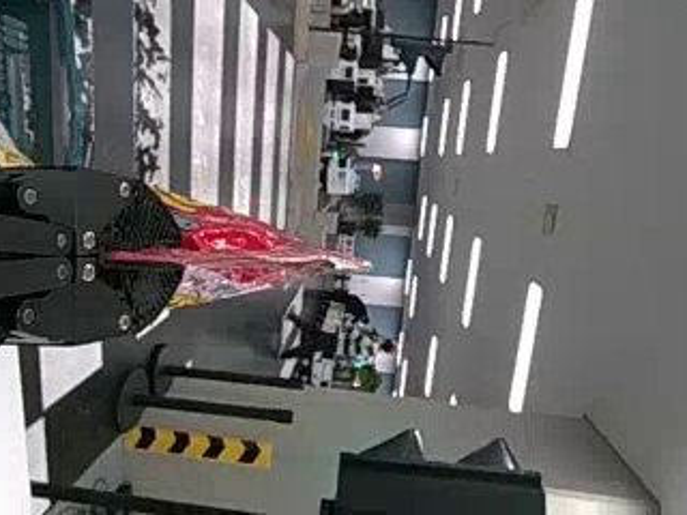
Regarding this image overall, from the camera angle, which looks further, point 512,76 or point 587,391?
point 512,76

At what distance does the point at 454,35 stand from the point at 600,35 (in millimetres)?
6850

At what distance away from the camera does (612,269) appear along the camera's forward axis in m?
2.894

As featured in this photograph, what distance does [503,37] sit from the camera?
20.106 feet

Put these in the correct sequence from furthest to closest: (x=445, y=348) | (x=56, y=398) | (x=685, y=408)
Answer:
(x=445, y=348) → (x=685, y=408) → (x=56, y=398)

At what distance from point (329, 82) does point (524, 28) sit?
4.129m

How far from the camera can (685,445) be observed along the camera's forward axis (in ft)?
7.030

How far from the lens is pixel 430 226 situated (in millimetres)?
11126

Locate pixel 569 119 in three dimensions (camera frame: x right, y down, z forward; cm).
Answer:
(179.4, -110.2, 373.9)

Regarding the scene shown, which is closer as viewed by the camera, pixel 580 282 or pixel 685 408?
pixel 685 408

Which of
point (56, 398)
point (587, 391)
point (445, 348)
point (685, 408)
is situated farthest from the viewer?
point (445, 348)

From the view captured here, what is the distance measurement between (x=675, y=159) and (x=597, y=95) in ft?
3.631

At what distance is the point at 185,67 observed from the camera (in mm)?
2760

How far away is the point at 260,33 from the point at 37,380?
12.073ft

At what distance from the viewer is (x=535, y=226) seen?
4.278 metres

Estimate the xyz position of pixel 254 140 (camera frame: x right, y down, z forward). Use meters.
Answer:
(-0.860, -1.126, 4.443)

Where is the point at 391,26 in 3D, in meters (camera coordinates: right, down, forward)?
(1.332, -6.433, 12.930)

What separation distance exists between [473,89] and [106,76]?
22.154 feet

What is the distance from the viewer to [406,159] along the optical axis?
1353.8cm

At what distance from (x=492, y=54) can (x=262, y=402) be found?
231.30 inches

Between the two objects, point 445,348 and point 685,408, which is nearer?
point 685,408

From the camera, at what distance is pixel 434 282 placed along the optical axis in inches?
368.63

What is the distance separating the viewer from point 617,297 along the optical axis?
9.219ft
